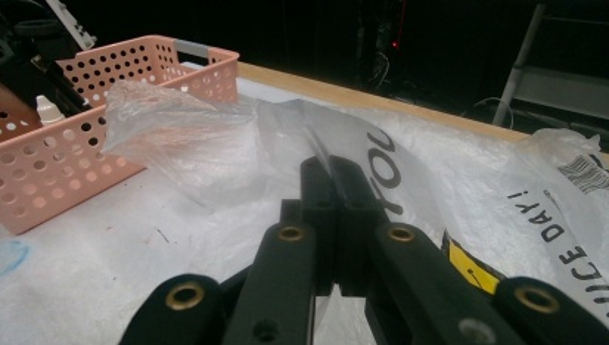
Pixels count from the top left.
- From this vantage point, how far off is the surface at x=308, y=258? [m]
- 0.064 meters
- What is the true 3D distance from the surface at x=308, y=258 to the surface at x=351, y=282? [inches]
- 0.9 inches
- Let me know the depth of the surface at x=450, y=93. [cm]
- 166.3 centimeters
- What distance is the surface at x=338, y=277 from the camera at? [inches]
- 3.3 inches
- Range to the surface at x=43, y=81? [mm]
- 313 millimeters
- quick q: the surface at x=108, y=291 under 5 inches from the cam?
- No
